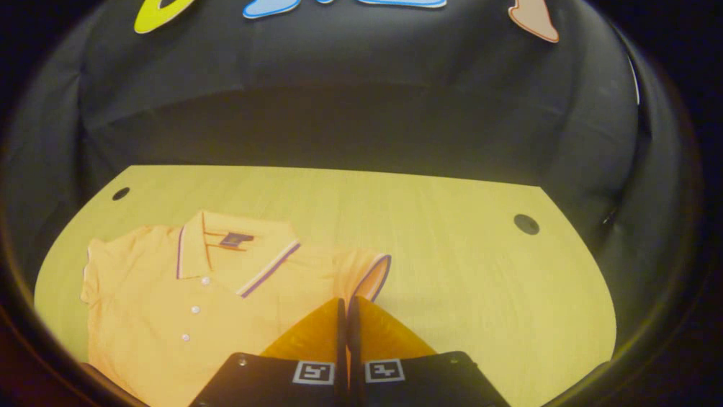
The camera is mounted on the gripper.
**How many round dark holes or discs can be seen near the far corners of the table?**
There are two round dark spots near the far corners of the table.

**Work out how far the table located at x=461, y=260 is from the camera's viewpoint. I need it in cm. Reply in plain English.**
It's roughly 26 cm from the lens.

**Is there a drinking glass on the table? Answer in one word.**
No

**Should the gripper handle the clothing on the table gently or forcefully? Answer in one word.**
Gently

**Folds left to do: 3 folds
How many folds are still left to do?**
3 folds

